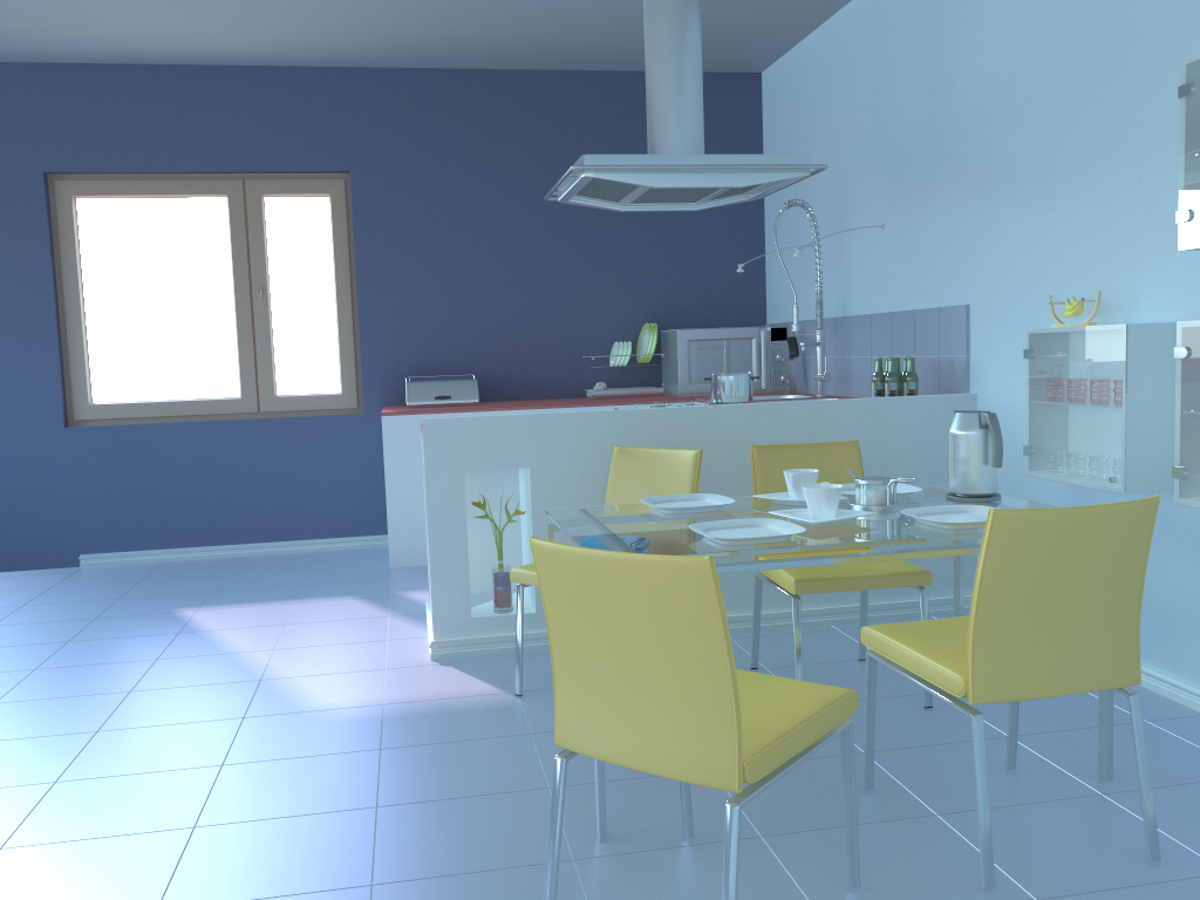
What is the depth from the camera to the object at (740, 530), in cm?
222.4
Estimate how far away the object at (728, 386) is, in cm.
380.0
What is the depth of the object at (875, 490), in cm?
253.3
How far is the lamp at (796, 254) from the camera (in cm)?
511.4
